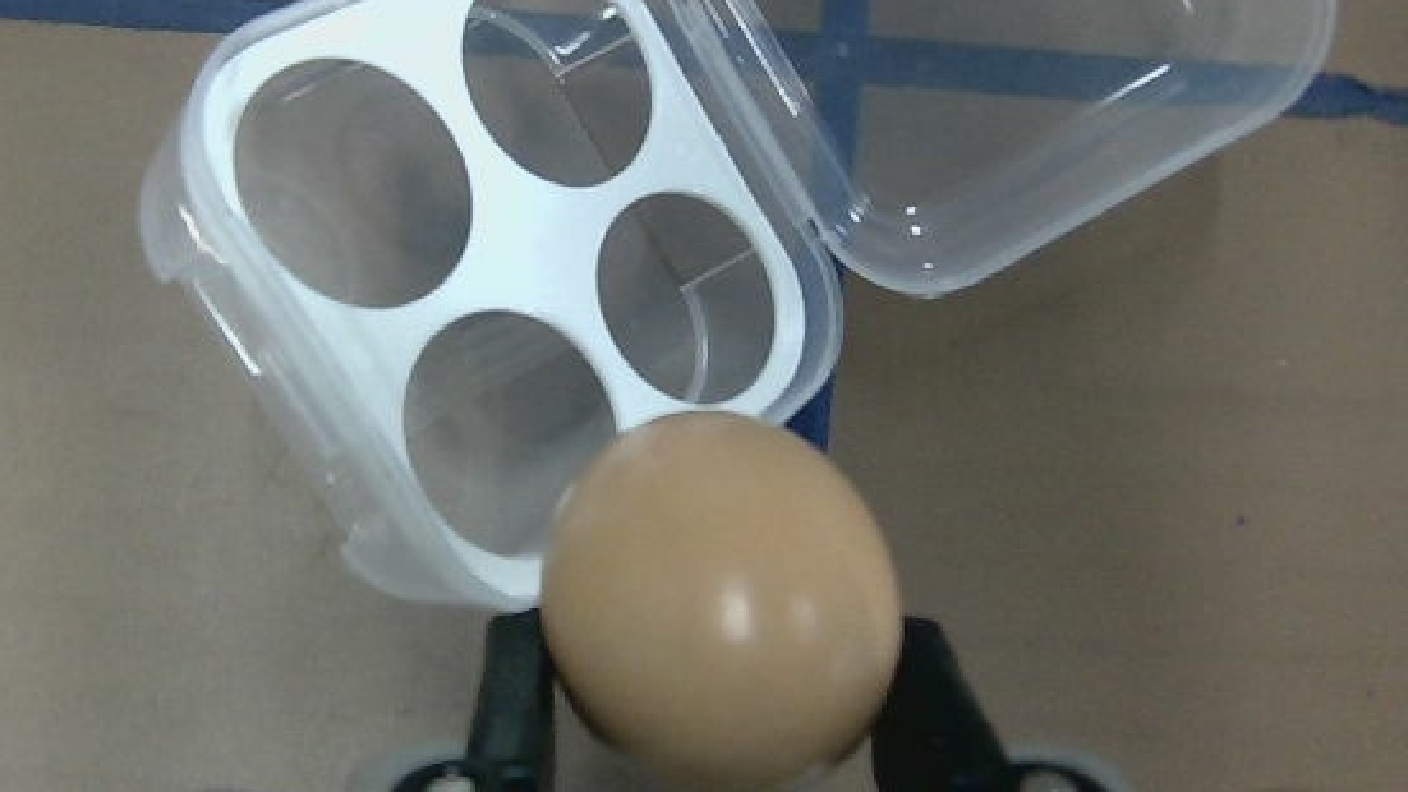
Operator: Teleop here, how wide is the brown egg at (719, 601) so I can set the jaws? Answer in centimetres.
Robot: 4.4 cm
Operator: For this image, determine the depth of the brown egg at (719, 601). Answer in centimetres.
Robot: 12.9 cm or so.
